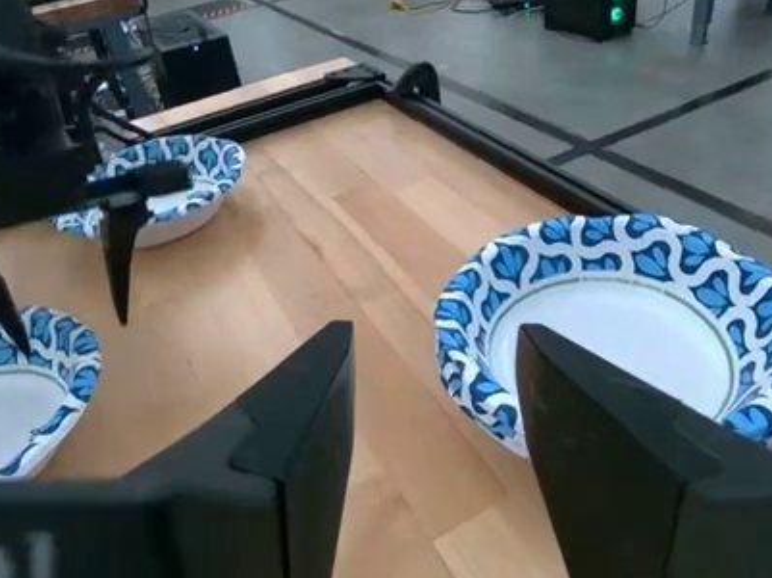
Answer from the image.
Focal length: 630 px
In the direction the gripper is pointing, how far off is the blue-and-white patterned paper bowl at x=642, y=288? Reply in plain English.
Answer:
Projected onto the approach axis, the distance from the fingertips to the blue-and-white patterned paper bowl at x=642, y=288 comes to 25.7 cm.
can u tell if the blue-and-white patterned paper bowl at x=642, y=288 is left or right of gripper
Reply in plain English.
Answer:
To bring the tool in line with the blue-and-white patterned paper bowl at x=642, y=288, nudge it right.
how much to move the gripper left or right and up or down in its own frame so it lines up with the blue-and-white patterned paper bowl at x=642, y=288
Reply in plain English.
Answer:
In gripper coordinates, pointing the fingers straight at the blue-and-white patterned paper bowl at x=642, y=288 calls for a shift of 14.8 cm to the right and 10.3 cm down.
